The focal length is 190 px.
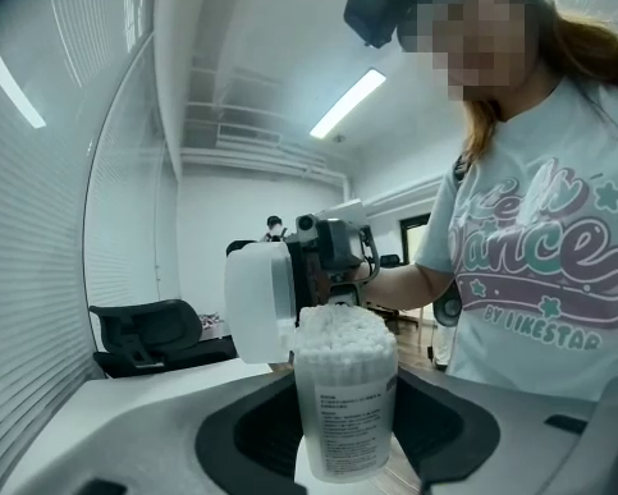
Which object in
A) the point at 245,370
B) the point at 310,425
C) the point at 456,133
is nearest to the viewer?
the point at 310,425

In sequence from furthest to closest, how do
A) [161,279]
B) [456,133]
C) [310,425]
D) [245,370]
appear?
[456,133], [161,279], [245,370], [310,425]

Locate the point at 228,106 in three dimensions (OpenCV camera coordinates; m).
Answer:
(-1.049, -1.761, 2.160)

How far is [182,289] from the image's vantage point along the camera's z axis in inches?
102.05

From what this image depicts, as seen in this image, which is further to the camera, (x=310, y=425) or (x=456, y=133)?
(x=456, y=133)

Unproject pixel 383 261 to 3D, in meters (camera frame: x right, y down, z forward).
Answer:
(1.251, 0.226, 3.098)

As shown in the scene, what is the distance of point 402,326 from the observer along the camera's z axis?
265.6 centimetres

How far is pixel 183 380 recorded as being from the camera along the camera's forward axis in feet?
1.457

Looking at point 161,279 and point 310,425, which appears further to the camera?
point 161,279

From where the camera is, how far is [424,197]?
2741 millimetres

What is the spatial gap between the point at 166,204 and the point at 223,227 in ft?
3.420

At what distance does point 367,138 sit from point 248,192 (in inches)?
92.22

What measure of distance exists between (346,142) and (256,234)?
2363 millimetres

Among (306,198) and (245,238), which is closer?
(245,238)

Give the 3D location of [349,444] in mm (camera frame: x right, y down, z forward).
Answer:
(14, 85, 58)

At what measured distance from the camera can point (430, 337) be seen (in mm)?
2098

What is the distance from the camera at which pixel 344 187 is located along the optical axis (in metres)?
3.713

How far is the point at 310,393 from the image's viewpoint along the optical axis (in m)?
0.064

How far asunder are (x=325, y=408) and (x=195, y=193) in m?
3.462

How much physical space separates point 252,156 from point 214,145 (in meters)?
0.654

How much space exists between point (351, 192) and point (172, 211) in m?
3.132

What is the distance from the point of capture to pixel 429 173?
2.499 metres

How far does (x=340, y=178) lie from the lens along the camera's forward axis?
3724 millimetres
